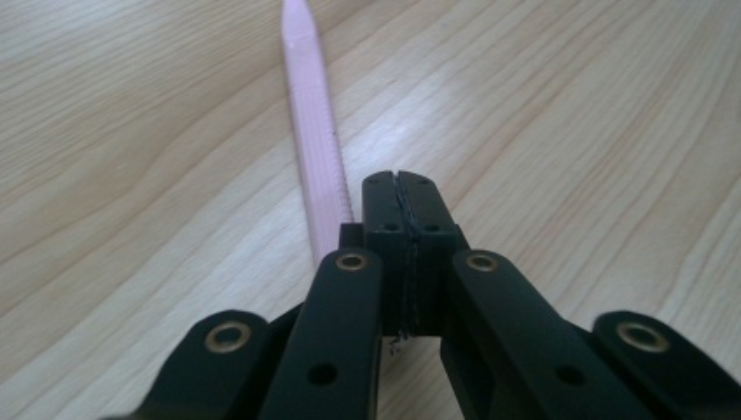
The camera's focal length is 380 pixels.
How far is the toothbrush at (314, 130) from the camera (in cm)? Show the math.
True size ≈ 1.3 cm
Opposite edges: (295, 133), (335, 127)
Size in the image = √((335 − 295)² + (133 − 127)²) = 40 px
Depth = focal length × true size / size in the image = 380 × 1.3 / 40 = 12.3 cm
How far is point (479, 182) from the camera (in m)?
0.124
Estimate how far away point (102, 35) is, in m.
0.123
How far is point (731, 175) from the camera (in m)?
0.140
